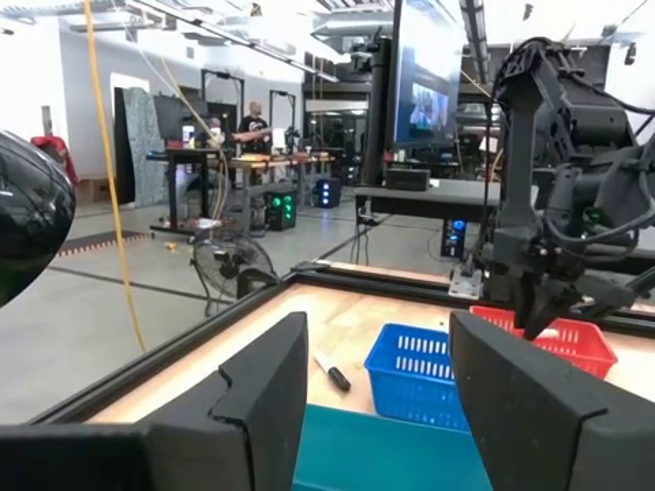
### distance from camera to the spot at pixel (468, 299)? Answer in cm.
71.9

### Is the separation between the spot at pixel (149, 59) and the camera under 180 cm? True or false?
false

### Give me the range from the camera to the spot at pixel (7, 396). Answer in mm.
1789

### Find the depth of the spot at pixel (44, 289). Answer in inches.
115.3

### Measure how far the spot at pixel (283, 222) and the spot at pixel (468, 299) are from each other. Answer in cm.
341.7

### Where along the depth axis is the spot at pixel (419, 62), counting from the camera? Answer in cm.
117.2

